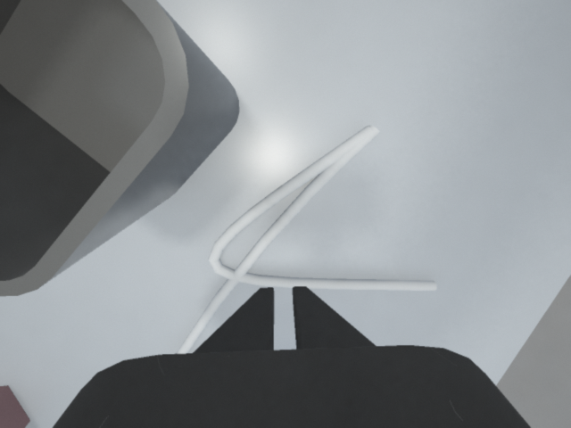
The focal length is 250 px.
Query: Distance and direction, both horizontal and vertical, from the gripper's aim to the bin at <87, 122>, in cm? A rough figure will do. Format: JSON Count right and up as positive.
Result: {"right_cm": -9, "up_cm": 8}
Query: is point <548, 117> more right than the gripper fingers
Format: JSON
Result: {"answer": true}
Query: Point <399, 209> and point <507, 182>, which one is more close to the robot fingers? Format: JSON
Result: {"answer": "point <399, 209>"}
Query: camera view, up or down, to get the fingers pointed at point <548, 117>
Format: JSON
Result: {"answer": "up"}
